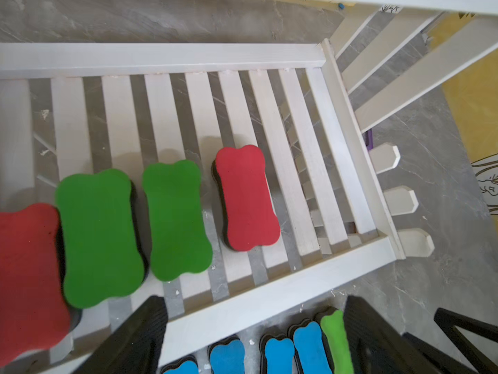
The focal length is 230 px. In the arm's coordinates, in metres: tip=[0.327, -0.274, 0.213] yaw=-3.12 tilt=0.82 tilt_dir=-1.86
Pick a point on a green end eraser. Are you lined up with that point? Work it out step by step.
Green end eraser: pixel (181, 252)
Spot straight below the gripper: (219, 286)
Gap right in the picture ≈ -0.028 m
Gap up in the picture ≈ 0.022 m
Picture right, in the arm's axes = (cos(yaw), sin(yaw)) = (cos(-3.12), sin(-3.12)) = (-1.000, -0.022)
Picture up, in the arm's axes = (-sin(yaw), cos(yaw)) = (0.022, -1.000)
Move = gap right × picture right + gap up × picture up = -0.028 × (-1.000, -0.022) + 0.022 × (0.022, -1.000) = (0.028, -0.021) m
Goal = tip + move = (0.327, -0.274) + (0.028, -0.021) = (0.355, -0.295) m
Length of the move = √(0.028² + (-0.021)²) = 0.035 m
Lined up (within 0.02 m)? 0.035 ≥ 0.02, so no
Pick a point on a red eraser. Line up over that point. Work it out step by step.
Red eraser: pixel (23, 312)
Spot straight below the gripper: (219, 286)
Gap right in the picture ≈ -0.100 m
Gap up in the picture ≈ -0.005 m
Picture right, in the arm's axes = (cos(yaw), sin(yaw)) = (cos(-3.12), sin(-3.12)) = (-1.000, -0.022)
Picture up, in the arm's axes = (-sin(yaw), cos(yaw)) = (0.022, -1.000)
Move = gap right × picture right + gap up × picture up = -0.100 × (-1.000, -0.022) + (-0.005) × (0.022, -1.000) = (0.100, 0.007) m
Goal = tip + move = (0.327, -0.274) + (0.100, 0.007) = (0.427, -0.267) m
Length of the move = √(0.100² + 0.007²) = 0.100 m
Lined up before the move (within 0.02 m)? 0.100 ≥ 0.02, so no
